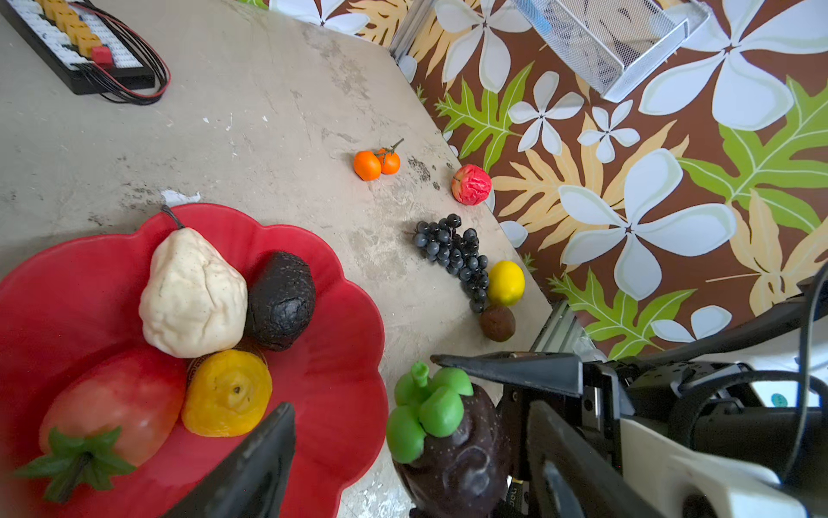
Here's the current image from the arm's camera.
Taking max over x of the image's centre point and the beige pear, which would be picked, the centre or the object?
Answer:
The centre
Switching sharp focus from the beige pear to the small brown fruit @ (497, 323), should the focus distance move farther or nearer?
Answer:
Farther
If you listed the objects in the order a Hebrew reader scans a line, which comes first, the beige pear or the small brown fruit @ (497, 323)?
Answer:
The small brown fruit
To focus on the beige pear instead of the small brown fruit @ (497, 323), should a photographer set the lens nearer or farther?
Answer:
Nearer
